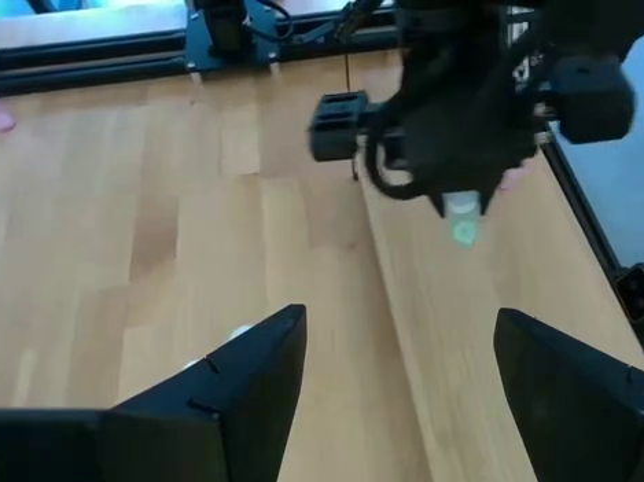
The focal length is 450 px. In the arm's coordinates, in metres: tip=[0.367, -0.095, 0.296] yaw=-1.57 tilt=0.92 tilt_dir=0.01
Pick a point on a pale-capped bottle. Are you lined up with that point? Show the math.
Pale-capped bottle: pixel (464, 217)
Spot straight below the gripper: (378, 473)
Error right in the picture ≈ 0.064 m
Error up in the picture ≈ 0.159 m
Picture right, in the arm's axes = (cos(yaw), sin(yaw)) = (cos(-1.57), sin(-1.57)) = (0.001, -1.000)
Picture up, in the arm's axes = (-sin(yaw), cos(yaw)) = (1.000, 0.001)
Move = error right × picture right + error up × picture up = 0.064 × (0.001, -1.000) + 0.159 × (1.000, 0.001) = (0.159, -0.064) m
New position = tip + move = (0.367, -0.095) + (0.159, -0.064) = (0.526, -0.159) m
Length of the move = √(0.159² + (-0.064)²) = 0.171 m
Lined up (within 0.02 m)? 0.171 ≥ 0.02, so no
